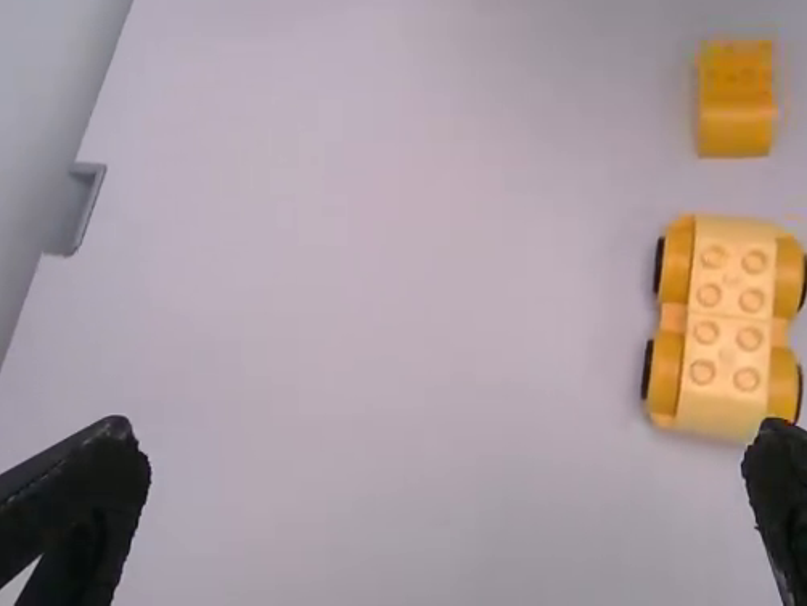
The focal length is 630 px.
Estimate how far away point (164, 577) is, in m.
0.32
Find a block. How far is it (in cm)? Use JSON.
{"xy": [738, 100], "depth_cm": 29.2}
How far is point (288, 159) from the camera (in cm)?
38.0
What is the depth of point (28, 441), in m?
0.37
